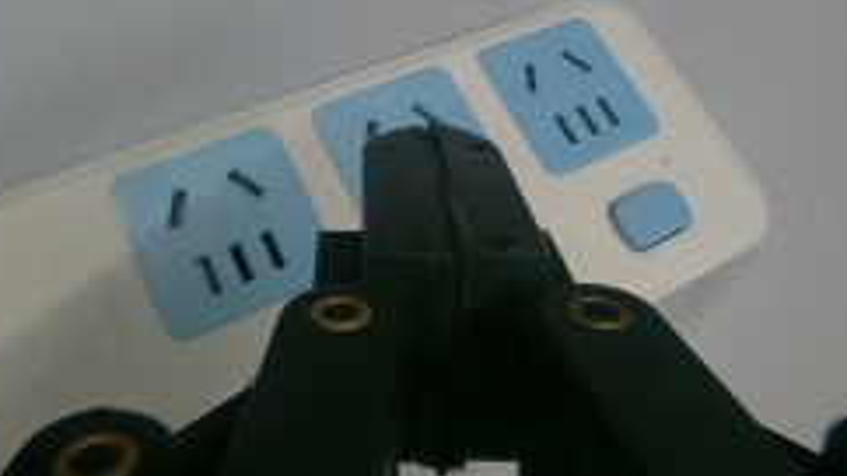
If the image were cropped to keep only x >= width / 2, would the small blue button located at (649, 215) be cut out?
no
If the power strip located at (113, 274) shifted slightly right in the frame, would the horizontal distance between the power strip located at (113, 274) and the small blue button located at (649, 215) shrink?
yes
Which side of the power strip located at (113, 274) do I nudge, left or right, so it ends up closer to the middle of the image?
left
